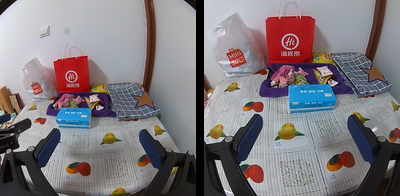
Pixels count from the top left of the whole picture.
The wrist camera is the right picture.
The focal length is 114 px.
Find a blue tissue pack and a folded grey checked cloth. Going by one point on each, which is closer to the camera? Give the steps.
Blue tissue pack: pixel (312, 98), depth ≈ 35.8 cm
Folded grey checked cloth: pixel (359, 72), depth ≈ 58.2 cm
Comparison: 35.8 < 58.2
Answer: blue tissue pack
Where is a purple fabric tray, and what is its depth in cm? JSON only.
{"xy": [268, 90], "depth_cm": 41.7}
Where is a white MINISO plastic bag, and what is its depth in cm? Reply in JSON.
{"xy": [235, 52], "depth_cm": 44.6}
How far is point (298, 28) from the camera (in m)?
0.483
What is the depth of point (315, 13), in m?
0.543
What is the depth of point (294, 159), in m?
0.248
